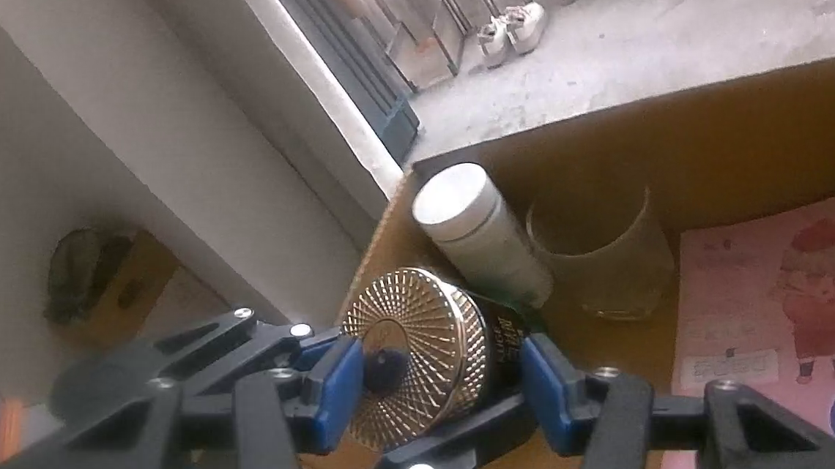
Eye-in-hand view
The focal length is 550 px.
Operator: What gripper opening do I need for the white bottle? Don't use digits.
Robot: Five centimetres
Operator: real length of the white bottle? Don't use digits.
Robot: Eleven centimetres
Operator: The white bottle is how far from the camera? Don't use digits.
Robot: Thirty-four centimetres
